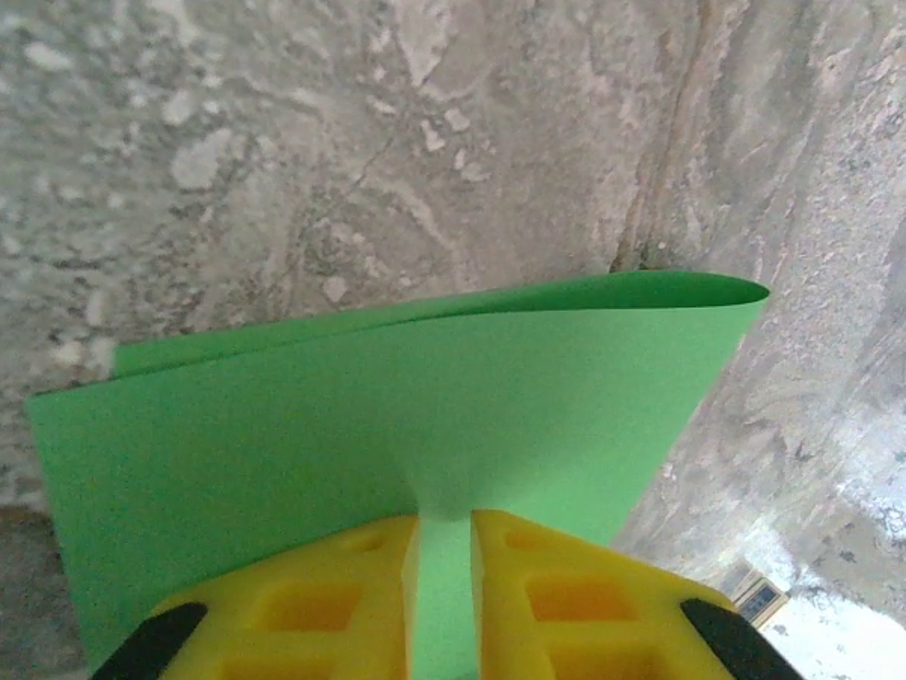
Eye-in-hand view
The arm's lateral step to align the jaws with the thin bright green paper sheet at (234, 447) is 0.022 m to the left.
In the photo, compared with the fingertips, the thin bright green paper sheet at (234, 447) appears higher.
